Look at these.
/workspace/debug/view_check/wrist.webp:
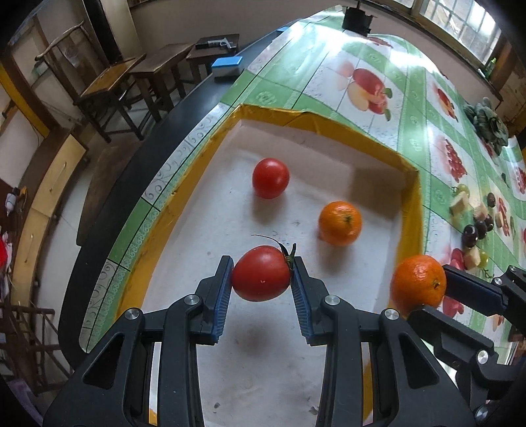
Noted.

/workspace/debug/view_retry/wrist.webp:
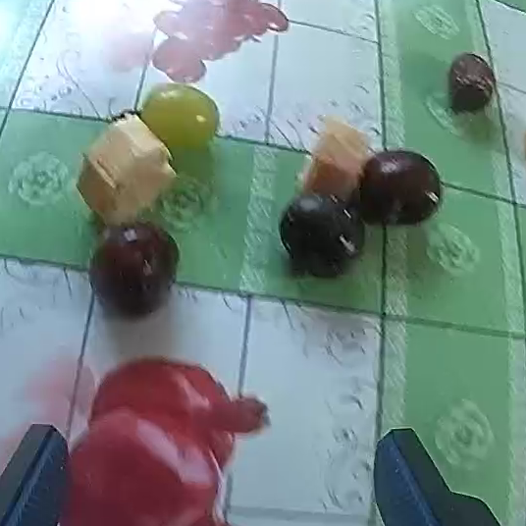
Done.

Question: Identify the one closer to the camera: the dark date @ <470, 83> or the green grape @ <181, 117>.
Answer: The green grape.

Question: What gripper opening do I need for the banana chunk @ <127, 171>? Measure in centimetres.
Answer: 2.9 cm.

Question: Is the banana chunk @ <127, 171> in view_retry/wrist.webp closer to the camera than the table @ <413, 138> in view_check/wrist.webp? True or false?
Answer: True.

